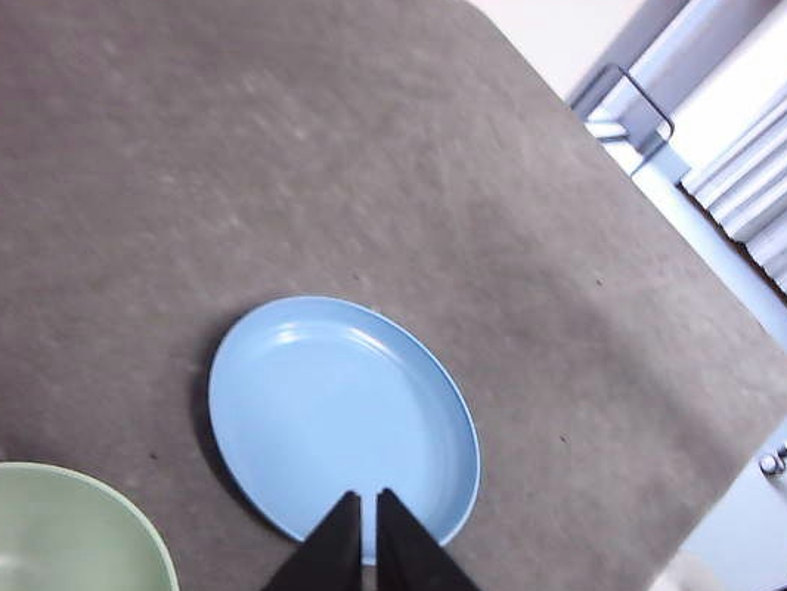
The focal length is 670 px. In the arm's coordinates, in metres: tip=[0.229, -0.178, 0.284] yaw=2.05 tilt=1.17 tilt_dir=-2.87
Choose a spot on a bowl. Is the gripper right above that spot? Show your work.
Bowl: pixel (36, 585)
Spot straight below the gripper: below the picture
Gap right in the picture ≈ -0.059 m
Gap up in the picture ≈ 0.077 m
Picture right, in the arm's axes = (cos(yaw), sin(yaw)) = (cos(2.05), sin(2.05)) = (-0.461, 0.887)
Picture up, in the arm's axes = (-sin(yaw), cos(yaw)) = (-0.887, -0.461)
Move = gap right × picture right + gap up × picture up = -0.059 × (-0.461, 0.887) + 0.077 × (-0.887, -0.461) = (-0.041, -0.088) m
Goal = tip + move = (0.229, -0.178) + (-0.041, -0.088) = (0.188, -0.266) m
Distance to move = √((-0.041)² + (-0.088)²) = 0.097 m
Lined up (within 0.02 m)? 0.097 ≥ 0.02, so no
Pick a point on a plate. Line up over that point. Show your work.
Plate: pixel (331, 401)
Spot straight below the gripper: below the picture
Gap right in the picture ≈ 0.086 m
Gap up in the picture ≈ 0.236 m
Picture right, in the arm's axes = (cos(yaw), sin(yaw)) = (cos(2.05), sin(2.05)) = (-0.461, 0.887)
Picture up, in the arm's axes = (-sin(yaw), cos(yaw)) = (-0.887, -0.461)
Move = gap right × picture right + gap up × picture up = 0.086 × (-0.461, 0.887) + 0.236 × (-0.887, -0.461) = (-0.249, -0.033) m
Goal = tip + move = (0.229, -0.178) + (-0.249, -0.033) = (-0.020, -0.211) m
Distance to move = √((-0.249)² + (-0.033)²) = 0.251 m
Already lined up (within 0.02 m)? 0.251 ≥ 0.02, so no
